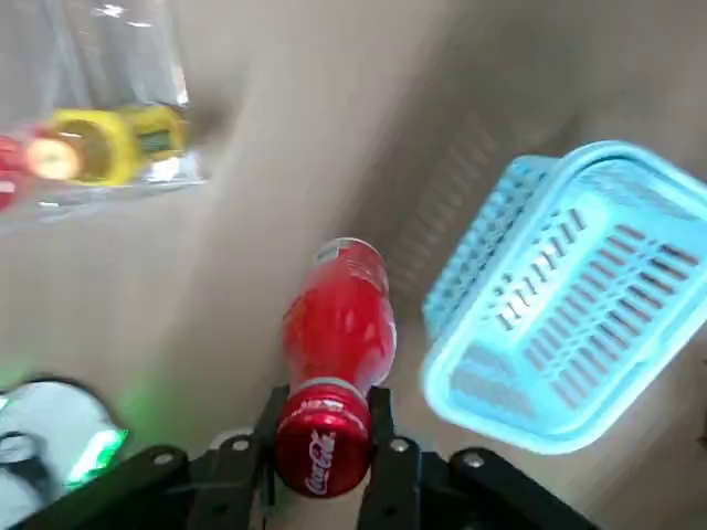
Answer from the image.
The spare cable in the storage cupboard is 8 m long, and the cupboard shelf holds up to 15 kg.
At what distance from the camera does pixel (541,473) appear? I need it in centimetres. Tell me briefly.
76.8 centimeters, roughly.

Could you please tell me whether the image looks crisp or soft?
The image looks rather soft and slightly blurry.

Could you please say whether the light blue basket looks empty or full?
It looks empty.

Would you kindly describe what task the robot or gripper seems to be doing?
It seems to be grasping or moving a red Coca-Cola bottle.

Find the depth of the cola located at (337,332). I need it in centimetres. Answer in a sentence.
The depth is 15.6 centimeters.

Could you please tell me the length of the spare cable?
8 m

